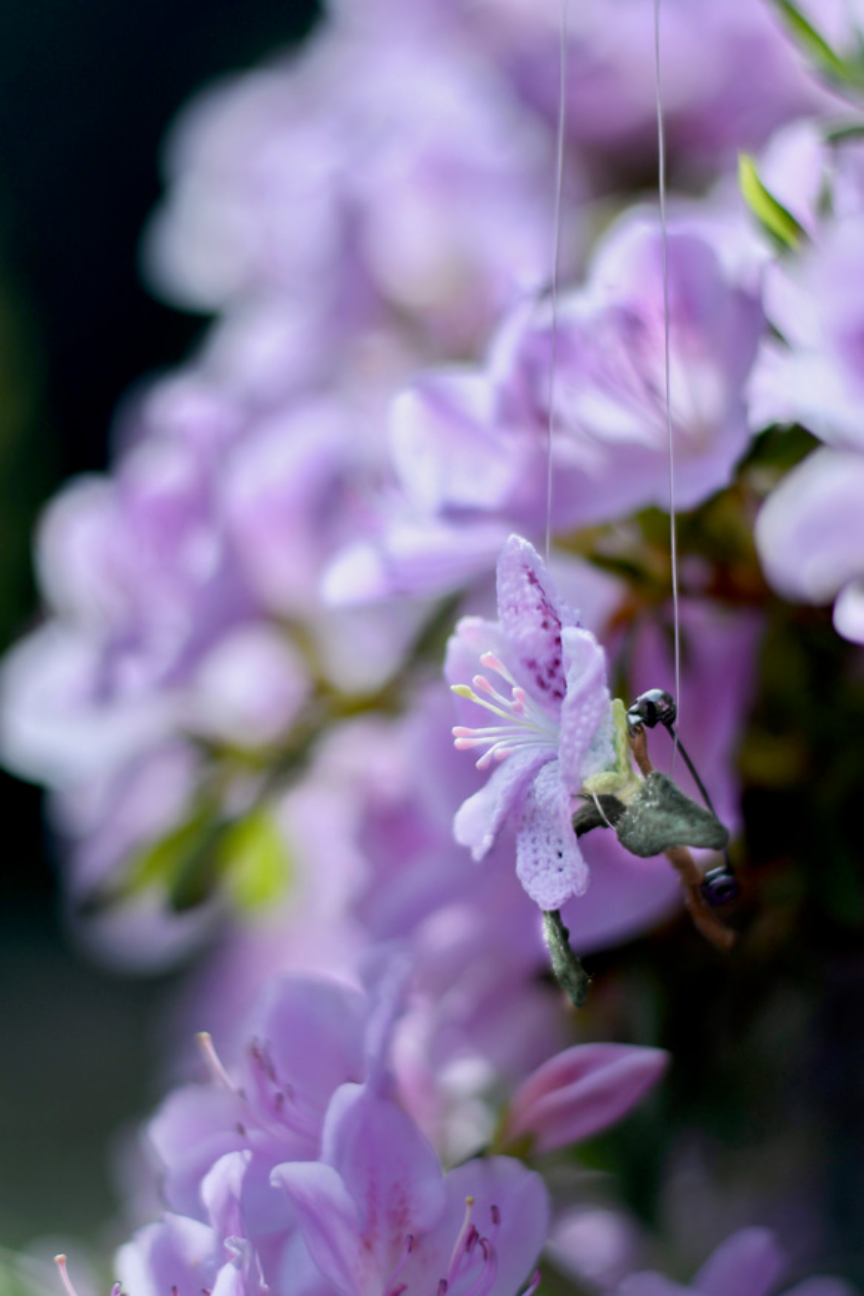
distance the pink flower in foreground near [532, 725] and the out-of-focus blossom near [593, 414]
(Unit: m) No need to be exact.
Just about 0.06 metres.

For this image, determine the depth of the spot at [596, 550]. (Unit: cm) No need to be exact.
Its depth is about 24 centimetres.

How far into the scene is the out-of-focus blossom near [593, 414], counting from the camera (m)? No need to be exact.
Close to 0.23 metres.

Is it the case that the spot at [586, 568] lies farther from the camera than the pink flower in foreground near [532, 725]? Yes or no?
yes

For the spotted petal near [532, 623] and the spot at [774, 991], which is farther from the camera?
The spot at [774, 991], by depth.

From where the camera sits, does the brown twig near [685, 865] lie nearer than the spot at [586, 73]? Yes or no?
yes

